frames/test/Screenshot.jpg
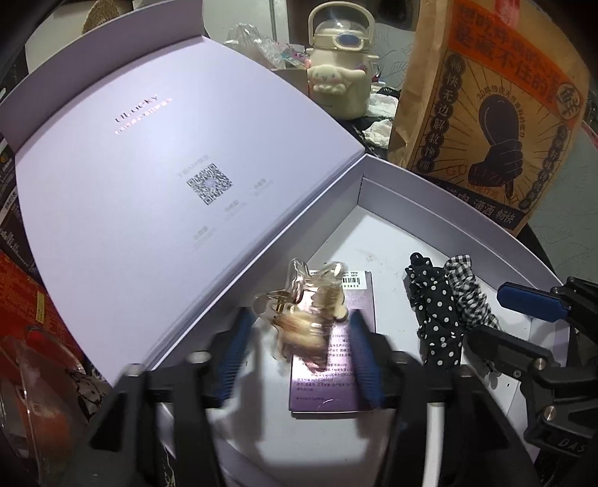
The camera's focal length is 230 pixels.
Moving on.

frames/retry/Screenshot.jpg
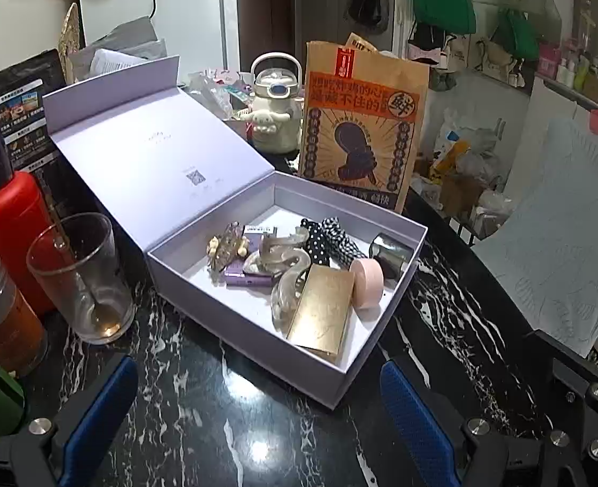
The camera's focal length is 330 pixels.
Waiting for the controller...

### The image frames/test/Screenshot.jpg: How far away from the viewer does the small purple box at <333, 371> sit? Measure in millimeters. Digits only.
116

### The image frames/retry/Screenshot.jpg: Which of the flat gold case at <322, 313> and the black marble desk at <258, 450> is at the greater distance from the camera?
flat gold case

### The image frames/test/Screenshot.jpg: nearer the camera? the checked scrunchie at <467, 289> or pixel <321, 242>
checked scrunchie at <467, 289>

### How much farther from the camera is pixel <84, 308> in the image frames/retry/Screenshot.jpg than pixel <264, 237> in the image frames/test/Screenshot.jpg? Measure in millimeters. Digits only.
122

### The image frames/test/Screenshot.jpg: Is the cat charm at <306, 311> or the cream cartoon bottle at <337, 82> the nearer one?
cat charm

